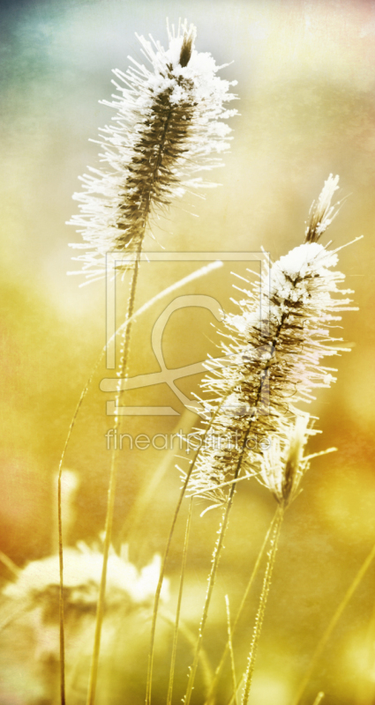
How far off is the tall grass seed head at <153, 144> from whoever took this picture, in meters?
0.091 m
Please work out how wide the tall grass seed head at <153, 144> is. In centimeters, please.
2.8 cm
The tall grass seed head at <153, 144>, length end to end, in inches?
2.2 in
